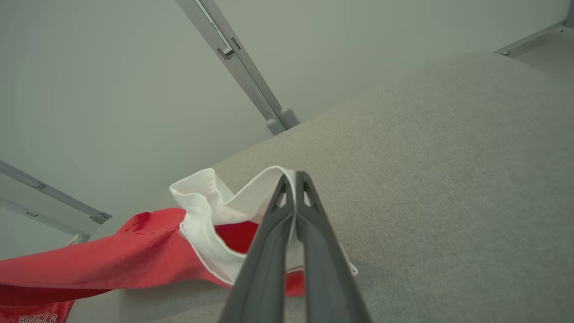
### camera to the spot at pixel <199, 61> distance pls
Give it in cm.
about 58.2 centimeters

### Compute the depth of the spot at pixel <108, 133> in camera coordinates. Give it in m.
about 0.705 meters

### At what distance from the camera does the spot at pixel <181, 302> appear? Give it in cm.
about 27.8 centimeters

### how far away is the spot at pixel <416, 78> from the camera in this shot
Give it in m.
about 0.341 meters

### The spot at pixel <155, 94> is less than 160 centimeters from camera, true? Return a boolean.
true

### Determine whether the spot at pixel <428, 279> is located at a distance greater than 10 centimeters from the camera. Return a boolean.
true

